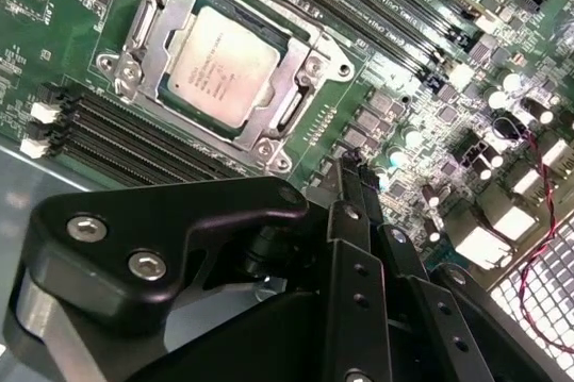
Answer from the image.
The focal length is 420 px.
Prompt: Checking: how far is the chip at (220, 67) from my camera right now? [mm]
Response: 186 millimeters

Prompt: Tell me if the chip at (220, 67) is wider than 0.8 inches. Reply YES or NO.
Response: YES

